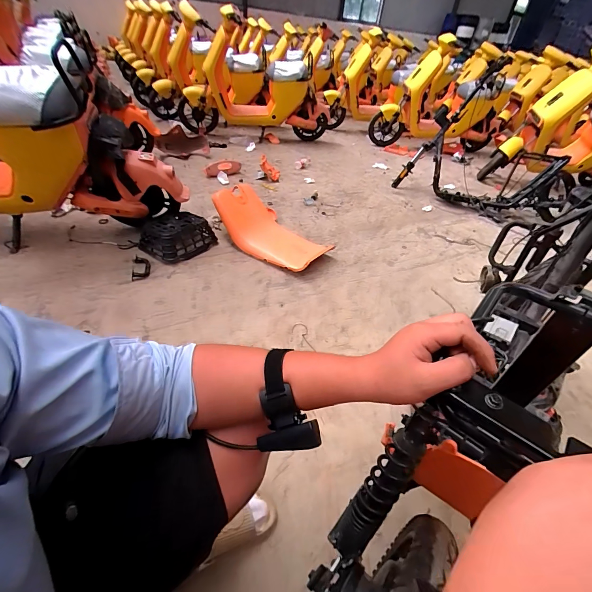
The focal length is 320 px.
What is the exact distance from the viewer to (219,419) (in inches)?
14.86

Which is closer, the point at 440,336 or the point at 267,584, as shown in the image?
the point at 440,336

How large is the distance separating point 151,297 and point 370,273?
1063 mm

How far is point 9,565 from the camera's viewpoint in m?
0.226

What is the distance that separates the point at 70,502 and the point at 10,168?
154.9cm

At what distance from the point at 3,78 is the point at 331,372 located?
1.525 metres

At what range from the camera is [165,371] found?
0.355 meters

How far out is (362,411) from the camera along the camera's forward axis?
104.5cm

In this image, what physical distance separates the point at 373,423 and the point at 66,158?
1488 mm

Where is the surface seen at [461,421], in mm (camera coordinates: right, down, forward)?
(163, 124, 312)

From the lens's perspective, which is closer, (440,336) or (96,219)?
(440,336)

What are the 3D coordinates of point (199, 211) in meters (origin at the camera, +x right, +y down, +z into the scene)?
(-0.634, -0.558, 2.089)

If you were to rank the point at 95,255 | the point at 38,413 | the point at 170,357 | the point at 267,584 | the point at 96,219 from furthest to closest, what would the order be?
the point at 96,219 → the point at 95,255 → the point at 267,584 → the point at 170,357 → the point at 38,413

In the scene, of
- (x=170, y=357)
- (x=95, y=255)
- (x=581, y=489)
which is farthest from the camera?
(x=95, y=255)

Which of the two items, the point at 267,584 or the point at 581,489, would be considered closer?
the point at 581,489

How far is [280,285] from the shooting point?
1511 millimetres

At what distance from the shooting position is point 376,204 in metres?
2.453

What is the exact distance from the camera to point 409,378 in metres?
0.303

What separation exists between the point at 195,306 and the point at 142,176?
0.672 meters

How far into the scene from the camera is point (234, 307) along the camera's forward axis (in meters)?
1.355

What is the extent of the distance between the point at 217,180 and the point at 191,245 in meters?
0.986

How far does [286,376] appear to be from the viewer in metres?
0.359

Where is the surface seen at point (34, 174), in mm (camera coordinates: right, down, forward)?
(-1067, -497, 1304)
